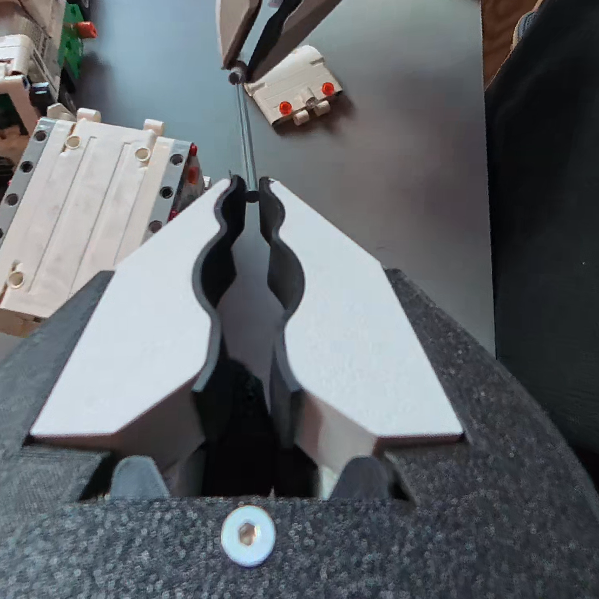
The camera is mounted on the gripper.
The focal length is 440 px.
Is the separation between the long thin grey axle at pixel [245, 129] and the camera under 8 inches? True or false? true
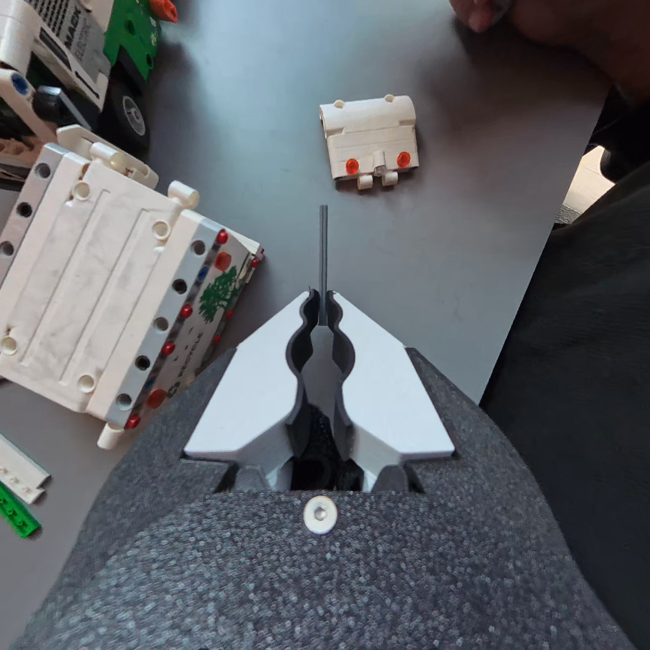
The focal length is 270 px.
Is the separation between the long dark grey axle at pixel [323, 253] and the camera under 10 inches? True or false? true
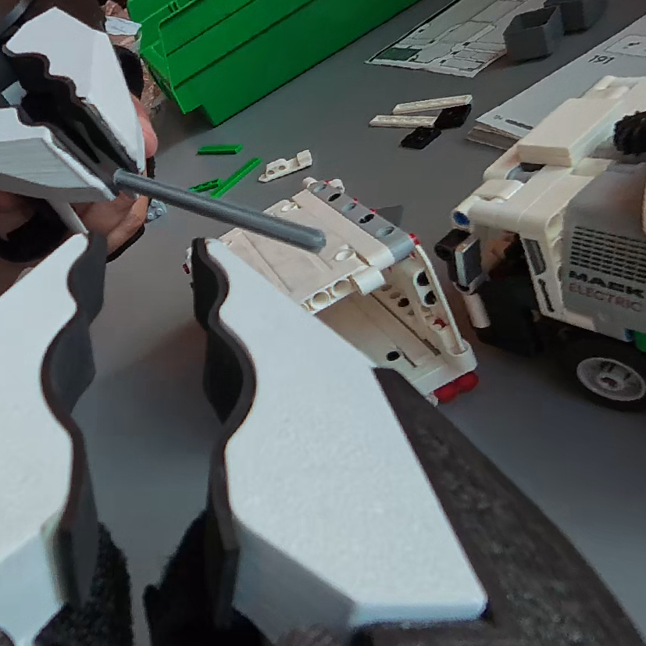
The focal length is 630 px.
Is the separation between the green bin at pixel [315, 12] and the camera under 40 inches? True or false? true
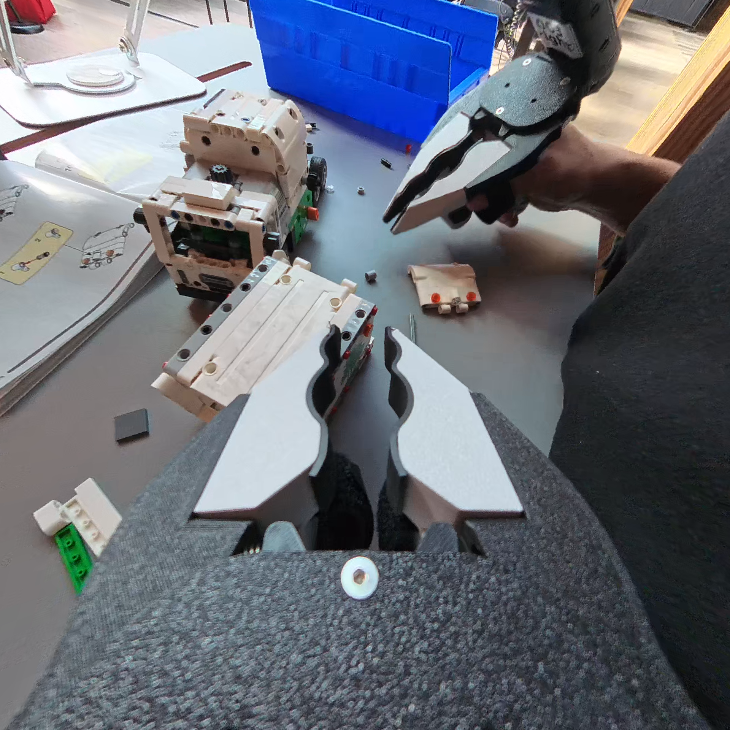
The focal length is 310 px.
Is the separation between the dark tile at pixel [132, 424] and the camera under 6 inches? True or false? false
